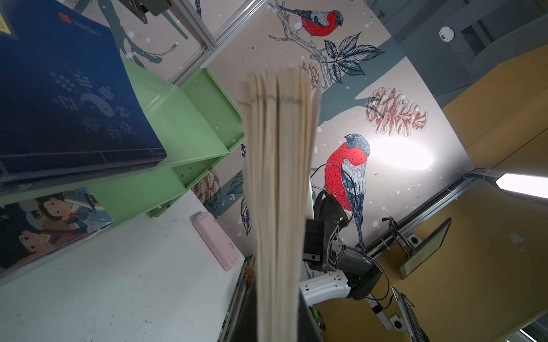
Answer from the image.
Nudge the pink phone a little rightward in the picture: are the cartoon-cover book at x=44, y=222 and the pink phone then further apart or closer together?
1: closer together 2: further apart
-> 2
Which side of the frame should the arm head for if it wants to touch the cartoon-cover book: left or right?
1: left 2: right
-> 1
